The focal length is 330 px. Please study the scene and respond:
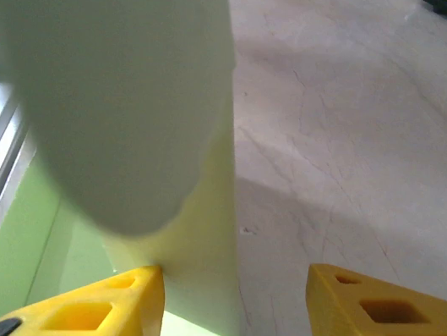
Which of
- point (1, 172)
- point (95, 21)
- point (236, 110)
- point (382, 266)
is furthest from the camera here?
point (236, 110)

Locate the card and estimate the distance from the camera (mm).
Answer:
[192,234], 101 mm

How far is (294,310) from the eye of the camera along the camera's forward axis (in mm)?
191

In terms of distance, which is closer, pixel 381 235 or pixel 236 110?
pixel 381 235

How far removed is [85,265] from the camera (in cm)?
19.9

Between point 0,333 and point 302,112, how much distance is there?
0.27 metres

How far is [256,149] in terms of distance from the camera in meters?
0.26

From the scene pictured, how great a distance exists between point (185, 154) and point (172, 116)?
0.035 ft

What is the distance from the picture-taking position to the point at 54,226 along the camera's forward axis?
8.25 inches

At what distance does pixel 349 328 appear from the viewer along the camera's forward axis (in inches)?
2.48

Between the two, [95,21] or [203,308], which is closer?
[95,21]

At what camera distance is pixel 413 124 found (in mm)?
292

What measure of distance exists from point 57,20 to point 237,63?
27.9 centimetres

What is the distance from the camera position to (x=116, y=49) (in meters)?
0.07

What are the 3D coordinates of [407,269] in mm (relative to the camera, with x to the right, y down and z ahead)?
(117, 64, 209)

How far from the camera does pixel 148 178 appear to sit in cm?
8.5

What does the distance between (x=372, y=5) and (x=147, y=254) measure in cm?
46.3

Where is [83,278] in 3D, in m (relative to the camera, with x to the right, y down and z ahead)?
(-0.080, 0.064, 0.194)
